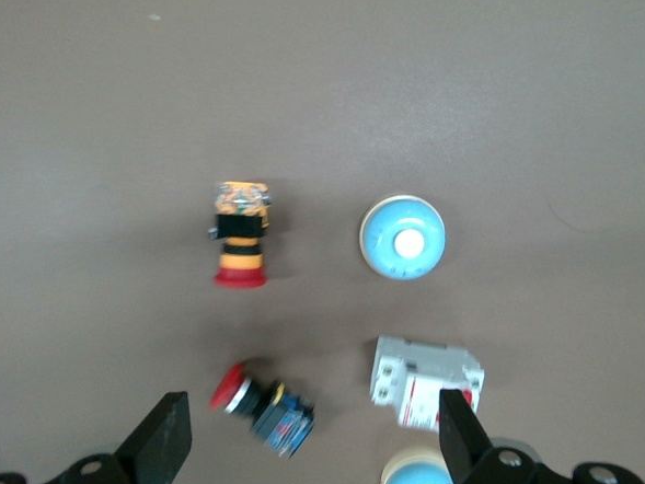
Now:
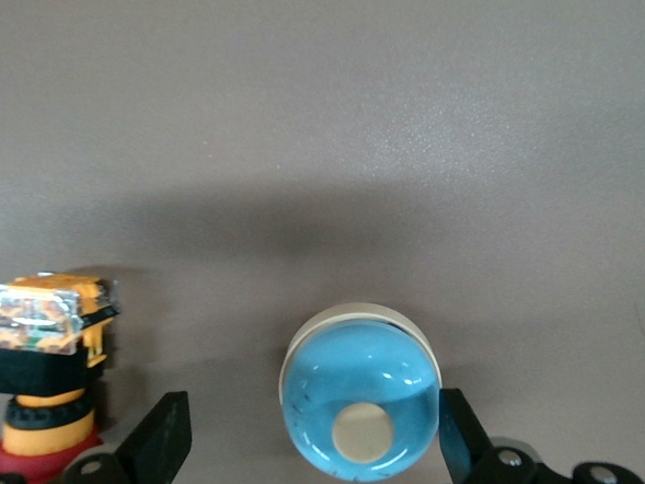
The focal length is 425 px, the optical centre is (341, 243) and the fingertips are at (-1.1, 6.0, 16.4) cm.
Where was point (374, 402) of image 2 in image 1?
[414, 229]
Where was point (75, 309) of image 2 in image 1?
[261, 193]
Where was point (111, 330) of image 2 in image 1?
[266, 213]
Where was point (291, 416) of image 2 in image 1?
[372, 243]
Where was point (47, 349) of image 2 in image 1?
[247, 214]
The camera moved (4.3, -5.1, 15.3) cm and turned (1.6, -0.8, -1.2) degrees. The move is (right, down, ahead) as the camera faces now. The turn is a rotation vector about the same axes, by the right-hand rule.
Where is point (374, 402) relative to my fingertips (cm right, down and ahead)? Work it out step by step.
In image 1: (414, 229)
Lens distortion: small
With the camera's turn undone = (414, 229) rotated by (-1.6, 0.8, 1.2) degrees = (420, 242)
Shift in y = 242 - 402 = -160 px
Pixels from centre = 242 - 243 = -1 px
Depth = (focal length * move down - pixels from centre * move ahead) / shift = (425 * (-5.1) - (-1) * 15.3) / (-160) = (-2167.5 - (-15.3)) / (-160) = -2152.2 / (-160) = 13.5 cm
Right of the camera = (x - centre x) * depth / focal length = (374 - 341) * 13.5 / 425 = 1.0 cm
Down from the camera = (y - centre y) * depth / focal length = (402 - 243) * 13.5 / 425 = 5.1 cm
From the fingertips = (right, down, depth) - fingertips = (1.0, 5.1, 13.5) - (-1.1, 6.0, 16.4) = (2.1, -0.9, -2.9) cm
Between the fingers? maybe
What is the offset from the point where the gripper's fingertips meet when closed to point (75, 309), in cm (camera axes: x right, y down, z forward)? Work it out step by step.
In image 1: (261, 193)
Lens distortion: small
With the camera's turn undone = (261, 193) rotated by (-1.6, 0.8, 1.2) degrees = (268, 204)
Shift in x = 268 - 75 = 193 px
Pixels from centre = 268 - 341 = -73 px
Depth = (focal length * move right - pixels from centre * move ahead) / shift = (425 * 4.3 - (-73) * 15.3) / 193 = (1827.5 - (-1116.9)) / 193 = 2944.4 / 193 = 15.3 cm
Right of the camera = (x - centre x) * depth / focal length = (75 - 341) * 15.3 / 425 = -9.6 cm
Down from the camera = (y - centre y) * depth / focal length = (309 - 243) * 15.3 / 425 = 2.4 cm
From the fingertips = (right, down, depth) - fingertips = (-9.6, 2.4, 15.3) - (-1.1, 6.0, 16.4) = (-8.5, -3.6, -1.1) cm
Between the fingers? no
